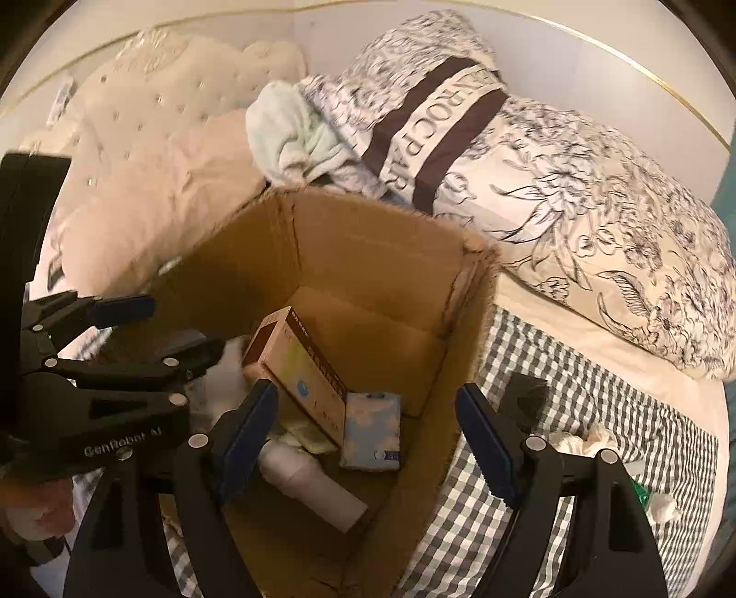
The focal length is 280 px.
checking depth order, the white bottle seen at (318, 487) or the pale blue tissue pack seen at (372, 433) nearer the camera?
The white bottle, it seems.
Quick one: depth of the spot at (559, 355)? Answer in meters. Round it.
The depth is 0.32 m.
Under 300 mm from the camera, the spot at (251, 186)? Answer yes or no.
No
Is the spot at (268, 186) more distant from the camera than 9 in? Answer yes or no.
Yes
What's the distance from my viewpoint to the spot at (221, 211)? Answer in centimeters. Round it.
Approximately 43 cm.
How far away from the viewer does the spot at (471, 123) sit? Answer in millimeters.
319 mm from the camera.
